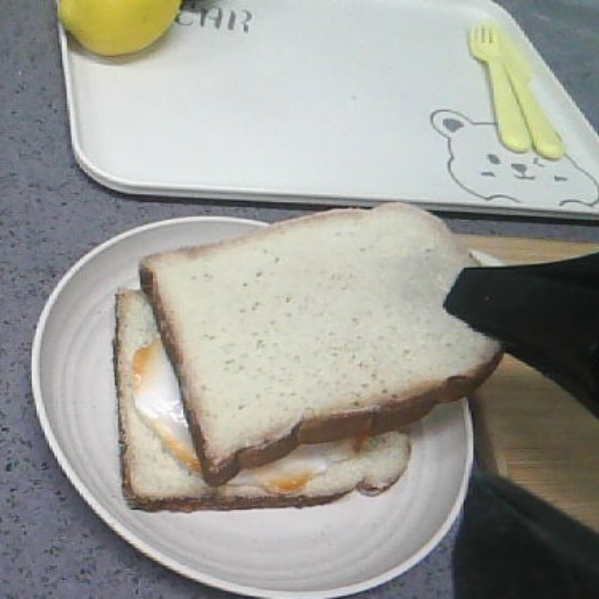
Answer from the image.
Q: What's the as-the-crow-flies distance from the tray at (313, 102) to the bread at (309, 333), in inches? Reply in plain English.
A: The distance is about 10.2 inches.
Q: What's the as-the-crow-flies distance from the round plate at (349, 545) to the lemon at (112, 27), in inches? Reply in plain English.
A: The distance is about 13.1 inches.
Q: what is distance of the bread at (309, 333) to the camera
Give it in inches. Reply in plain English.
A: Roughly 12.8 inches from the viewpoint.
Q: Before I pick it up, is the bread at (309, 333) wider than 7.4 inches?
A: no
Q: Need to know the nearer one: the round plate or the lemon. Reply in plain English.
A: the round plate
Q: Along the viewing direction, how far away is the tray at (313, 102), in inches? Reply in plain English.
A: Depth: 20.7 inches.
